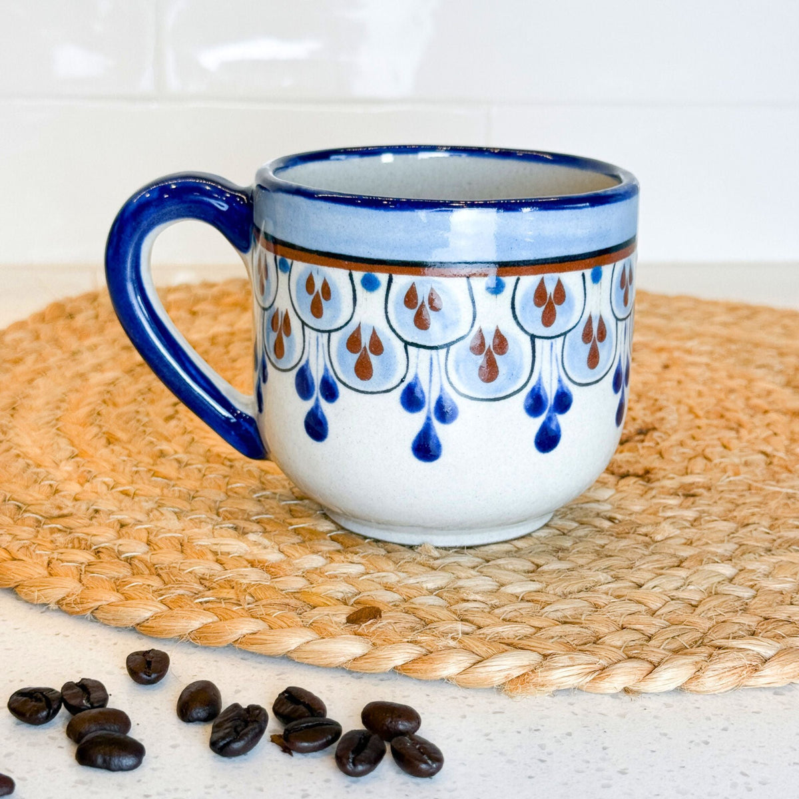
* **the coffee bean @ <109, 752> grasp width:** 0.7 cm
* **sensor-to-coffee bean @ <109, 752> distance:** 32.9 cm
* **the coffee bean @ <109, 752> size along longest axis:** 1.3 cm
* **the hand-painted mug @ <410, 330> camera range:** 37.7 cm
* **the hand-painted mug @ <410, 330>_width:** 11.7 cm
